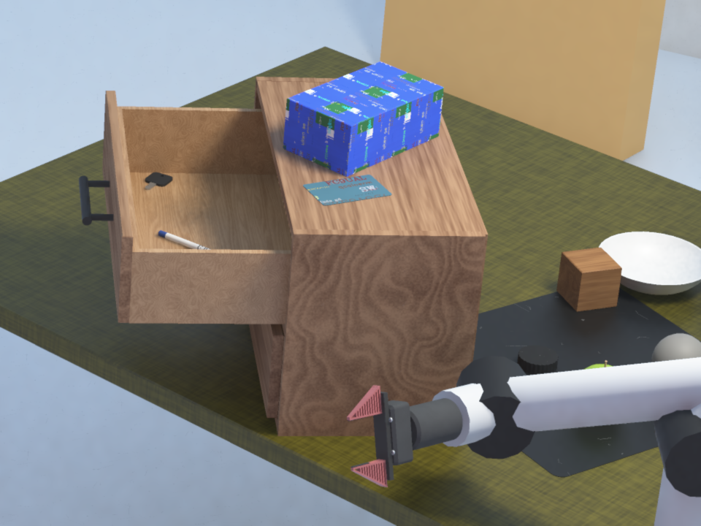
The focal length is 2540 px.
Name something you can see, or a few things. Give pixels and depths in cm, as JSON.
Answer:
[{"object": "cube", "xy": [588, 279], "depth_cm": 313.1}, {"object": "key", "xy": [157, 180], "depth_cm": 306.6}]

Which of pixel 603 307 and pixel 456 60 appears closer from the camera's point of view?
pixel 603 307

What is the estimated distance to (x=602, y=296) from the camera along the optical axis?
10.342ft

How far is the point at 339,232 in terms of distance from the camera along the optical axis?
2.729 metres

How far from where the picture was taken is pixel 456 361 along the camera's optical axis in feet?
9.248

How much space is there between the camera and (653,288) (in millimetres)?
3165

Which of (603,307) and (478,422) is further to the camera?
(603,307)

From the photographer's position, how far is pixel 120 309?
2752 mm

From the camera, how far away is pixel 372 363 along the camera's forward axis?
2806 mm

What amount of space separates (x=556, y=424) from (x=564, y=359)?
407mm

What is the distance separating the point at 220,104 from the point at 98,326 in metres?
0.676

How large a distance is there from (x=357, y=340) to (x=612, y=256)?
57.7cm

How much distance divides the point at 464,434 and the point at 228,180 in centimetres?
59.6

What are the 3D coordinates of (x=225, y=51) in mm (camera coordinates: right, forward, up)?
(-267, 5416, 452)

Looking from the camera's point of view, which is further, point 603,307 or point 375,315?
point 603,307

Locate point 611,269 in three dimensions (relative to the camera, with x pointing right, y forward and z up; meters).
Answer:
(0.323, 3.138, -0.009)

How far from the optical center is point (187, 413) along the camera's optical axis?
289.6 cm

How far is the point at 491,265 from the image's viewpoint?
3.242 m
